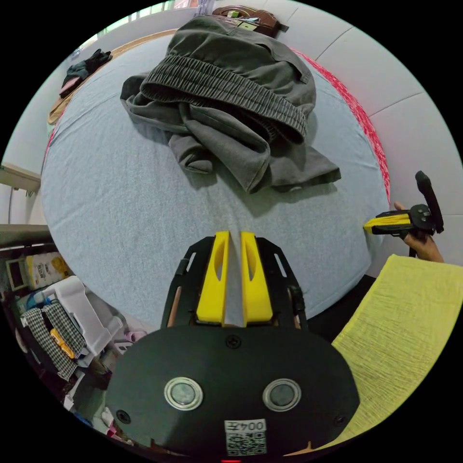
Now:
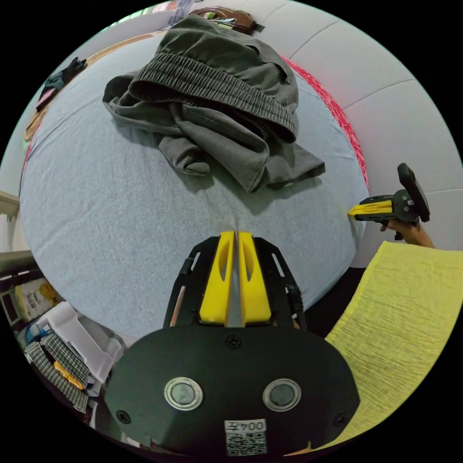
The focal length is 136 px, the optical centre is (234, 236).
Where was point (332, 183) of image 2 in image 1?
[348, 192]
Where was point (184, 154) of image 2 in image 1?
[188, 151]
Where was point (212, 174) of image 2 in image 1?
[216, 173]
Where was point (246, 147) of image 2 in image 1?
[248, 147]
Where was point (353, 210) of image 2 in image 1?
[369, 222]
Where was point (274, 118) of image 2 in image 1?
[280, 117]
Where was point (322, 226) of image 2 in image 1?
[332, 237]
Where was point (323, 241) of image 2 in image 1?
[331, 253]
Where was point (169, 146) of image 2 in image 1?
[176, 143]
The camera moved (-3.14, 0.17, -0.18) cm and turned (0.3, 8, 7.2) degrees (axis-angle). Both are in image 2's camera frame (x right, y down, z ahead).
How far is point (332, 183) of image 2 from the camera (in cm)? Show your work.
Match in image 1: (348, 192)
Lens distortion: too large to triangulate
Depth ≈ 28.2 cm
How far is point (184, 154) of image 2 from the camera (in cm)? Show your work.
Match in image 1: (188, 151)
Lens distortion: too large to triangulate
Depth ≈ 13.5 cm
